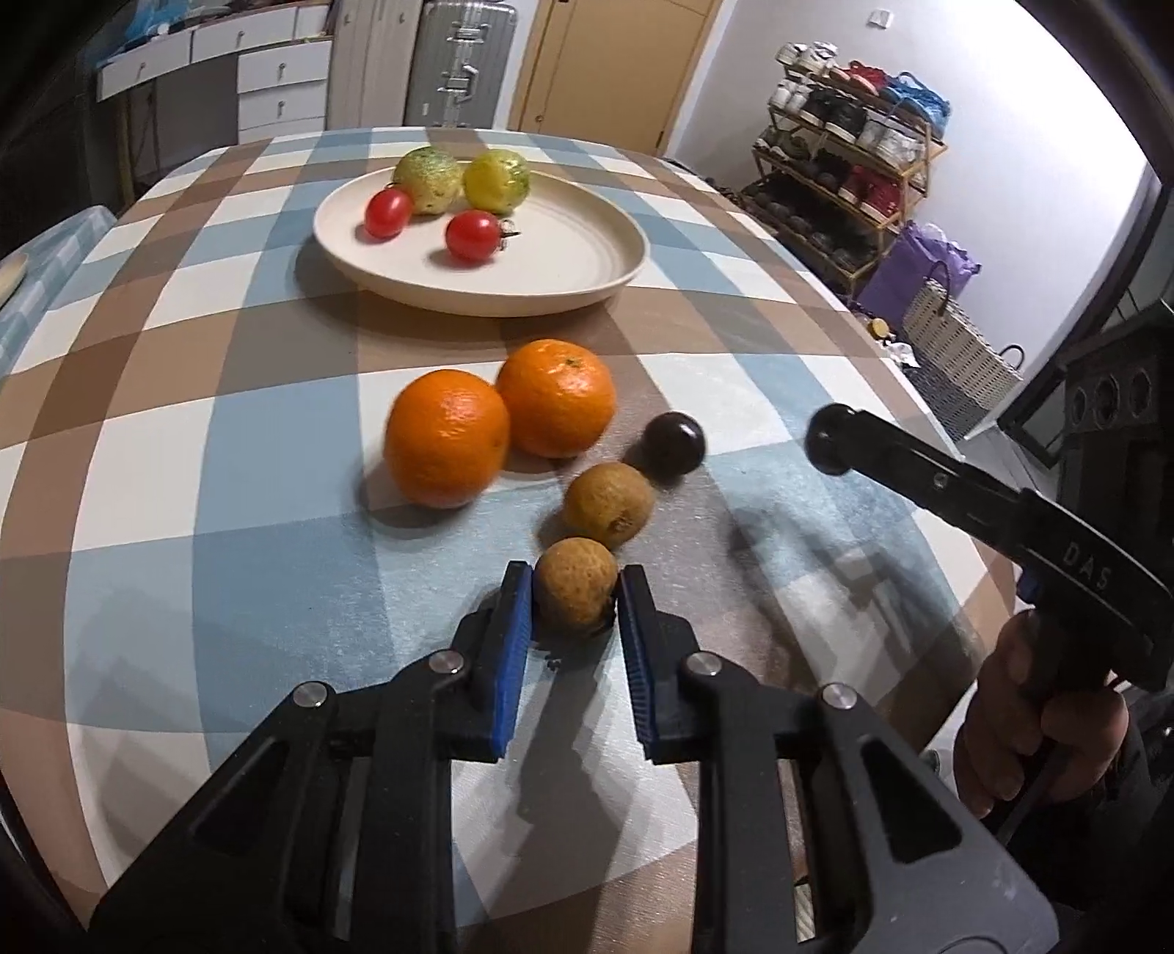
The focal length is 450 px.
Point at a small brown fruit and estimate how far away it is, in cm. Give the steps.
Location: (609, 501)
Endpoints: (571, 483), (646, 521)
Size in pixels = sqrt((646 - 571)**2 + (521 - 483)**2) = 84 px
Physical size ~ 2.8 cm
Depth = focal length * physical size / size in pixels = 450 * 2.8 / 84 = 15.0 cm
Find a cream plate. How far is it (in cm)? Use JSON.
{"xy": [577, 249], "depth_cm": 29.8}
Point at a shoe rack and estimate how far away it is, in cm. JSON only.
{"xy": [915, 187], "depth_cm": 111.0}
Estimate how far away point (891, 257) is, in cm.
118.0
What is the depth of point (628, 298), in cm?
28.1
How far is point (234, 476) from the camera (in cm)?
13.9
